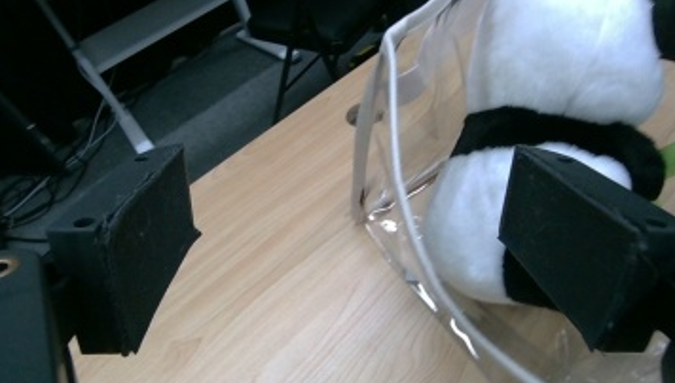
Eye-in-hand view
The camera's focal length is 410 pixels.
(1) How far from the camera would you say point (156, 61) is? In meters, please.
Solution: 2.03 m.
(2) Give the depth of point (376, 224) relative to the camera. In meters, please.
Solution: 0.39 m.
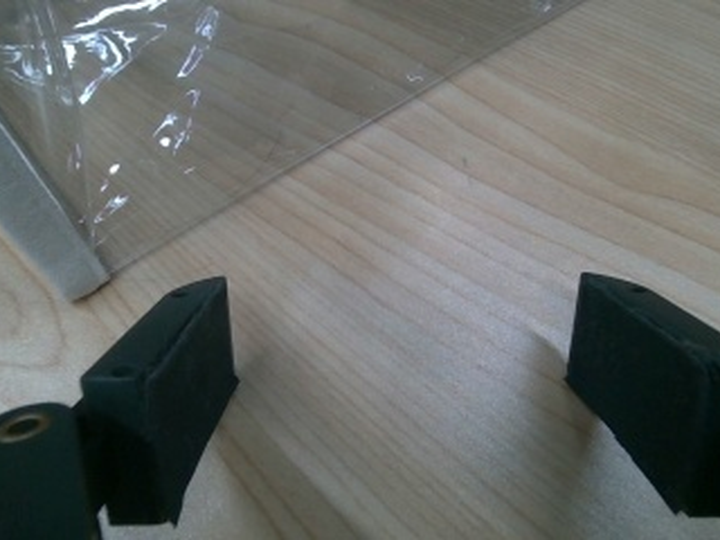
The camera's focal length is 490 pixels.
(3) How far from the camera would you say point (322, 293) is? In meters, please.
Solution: 0.11 m.
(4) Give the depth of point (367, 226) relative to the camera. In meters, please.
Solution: 0.12 m.
